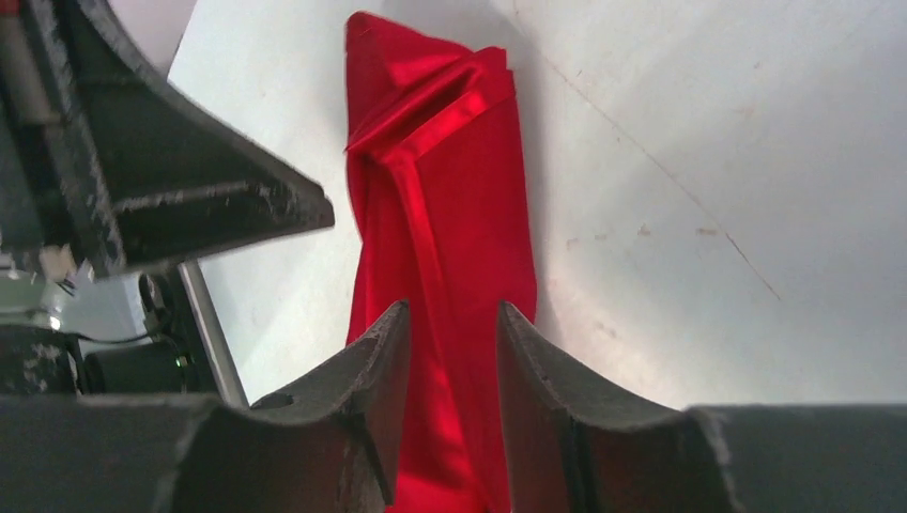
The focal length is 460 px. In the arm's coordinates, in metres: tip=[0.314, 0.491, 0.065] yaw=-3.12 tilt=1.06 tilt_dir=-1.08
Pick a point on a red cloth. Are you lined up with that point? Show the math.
Red cloth: pixel (435, 176)
Going straight down, the gripper lands at: (528, 298)
Gap right in the image ≈ -0.031 m
Gap up in the image ≈ 0.050 m
Image right, in the arm's axes = (cos(yaw), sin(yaw)) = (cos(-3.12), sin(-3.12)) = (-1.000, -0.022)
Image up, in the arm's axes = (-sin(yaw), cos(yaw)) = (0.022, -1.000)
Move = gap right · image right + gap up · image up = -0.031 · (-1.000, -0.022) + 0.050 · (0.022, -1.000) = (0.032, -0.049) m
Target = tip + move = (0.314, 0.491) + (0.032, -0.049) = (0.346, 0.442) m
Length of the move = √(0.032² + (-0.049)²) = 0.059 m
Lined up (within 0.02 m)? 0.059 ≥ 0.02, so no
